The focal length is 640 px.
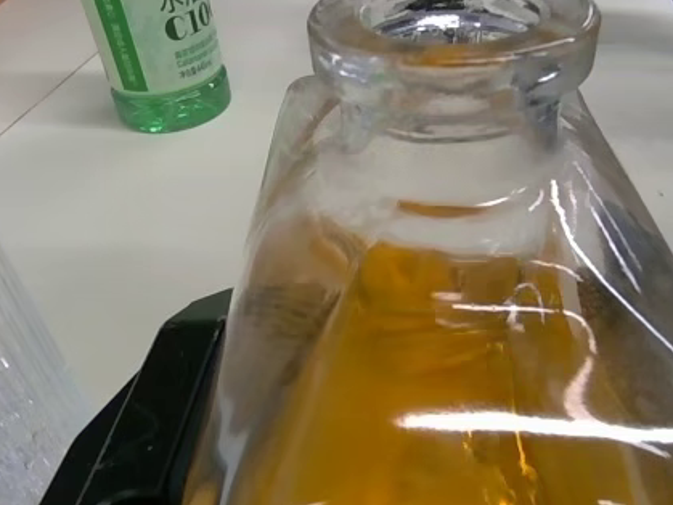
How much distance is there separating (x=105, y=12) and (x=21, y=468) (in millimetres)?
242

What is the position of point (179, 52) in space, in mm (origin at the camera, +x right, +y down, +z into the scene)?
(-78, -100, 320)

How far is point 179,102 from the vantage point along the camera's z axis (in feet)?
1.093

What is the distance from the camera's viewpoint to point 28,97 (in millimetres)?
394

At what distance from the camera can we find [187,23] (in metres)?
0.316

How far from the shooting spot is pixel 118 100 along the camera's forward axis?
0.344m

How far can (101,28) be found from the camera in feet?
1.038

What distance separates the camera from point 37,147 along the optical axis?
34.5 cm

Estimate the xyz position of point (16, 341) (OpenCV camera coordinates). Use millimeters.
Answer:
(-62, 17, 128)

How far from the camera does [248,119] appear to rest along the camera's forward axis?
0.344 m

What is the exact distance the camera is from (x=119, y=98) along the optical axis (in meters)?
0.341

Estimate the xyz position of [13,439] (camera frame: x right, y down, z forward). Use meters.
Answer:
(-0.063, 0.036, 0.129)

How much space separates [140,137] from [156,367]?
29.4 cm

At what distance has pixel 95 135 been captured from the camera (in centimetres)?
34.7
